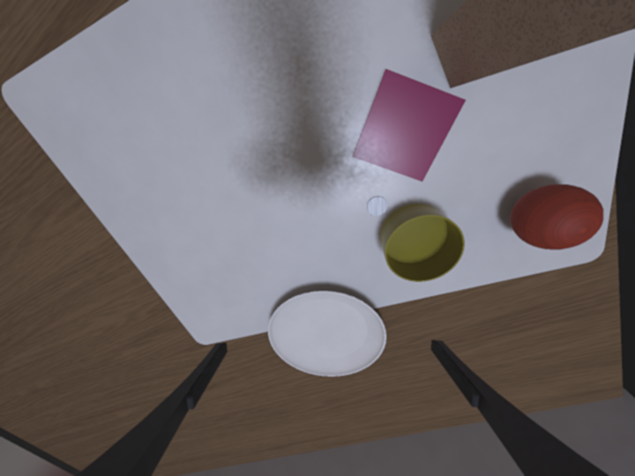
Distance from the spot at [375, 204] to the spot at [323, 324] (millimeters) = 207
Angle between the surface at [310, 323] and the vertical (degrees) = 90
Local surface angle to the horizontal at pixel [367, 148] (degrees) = 0
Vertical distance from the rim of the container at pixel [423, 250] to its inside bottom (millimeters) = 38
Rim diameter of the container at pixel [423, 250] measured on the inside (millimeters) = 80
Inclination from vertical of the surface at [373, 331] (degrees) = 65
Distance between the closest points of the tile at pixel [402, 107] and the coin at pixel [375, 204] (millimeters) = 31
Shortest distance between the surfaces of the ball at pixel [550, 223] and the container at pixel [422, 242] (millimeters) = 54
